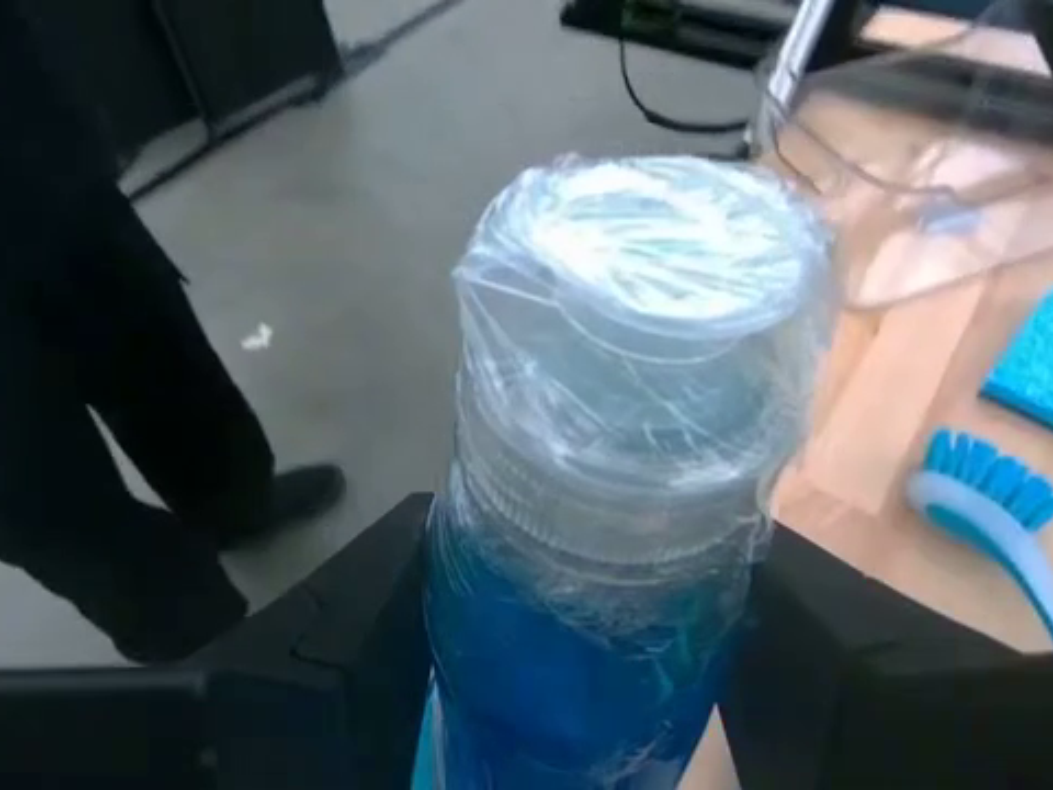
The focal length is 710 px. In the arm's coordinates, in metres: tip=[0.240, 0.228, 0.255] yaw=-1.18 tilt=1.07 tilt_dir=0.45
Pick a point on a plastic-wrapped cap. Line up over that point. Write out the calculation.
Plastic-wrapped cap: at (641, 262)
Going straight down, the gripper lands at: (560, 519)
Offset right in the picture ≈ 0.010 m
Offset up in the picture ≈ 0.001 m
Picture right, in the arm's axes = (cos(yaw), sin(yaw)) = (cos(-1.18), sin(-1.18)) = (0.381, -0.925)
Picture up, in the arm's axes = (-sin(yaw), cos(yaw)) = (0.925, 0.381)
Move = offset right × picture right + offset up × picture up = 0.010 × (0.381, -0.925) + 0.001 × (0.925, 0.381) = (0.005, -0.009) m
New position = tip + move = (0.240, 0.228) + (0.005, -0.009) = (0.245, 0.219) m
Length of the move = √(0.005² + (-0.009)²) = 0.010 m
Lined up before the move (within 0.02 m)? 0.010 < 0.02, so yes
